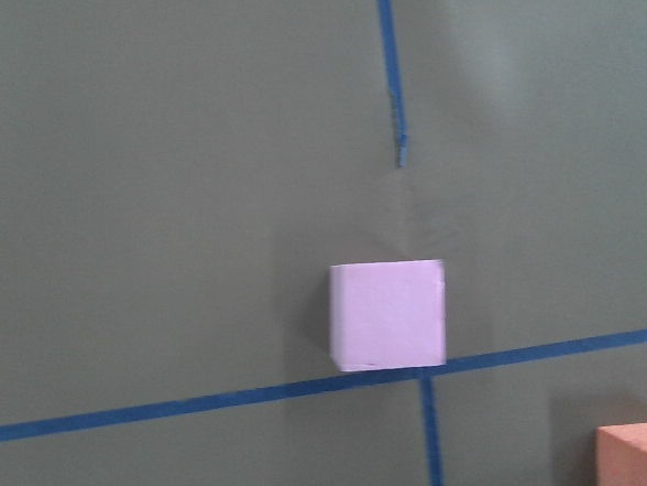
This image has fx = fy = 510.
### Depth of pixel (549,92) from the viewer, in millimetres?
~357 mm

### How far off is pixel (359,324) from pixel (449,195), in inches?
~4.8 in

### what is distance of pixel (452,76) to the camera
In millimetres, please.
~352 mm

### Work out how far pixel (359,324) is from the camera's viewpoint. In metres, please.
~0.276 m

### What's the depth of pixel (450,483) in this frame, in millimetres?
~329 mm

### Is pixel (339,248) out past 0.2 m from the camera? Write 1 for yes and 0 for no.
1

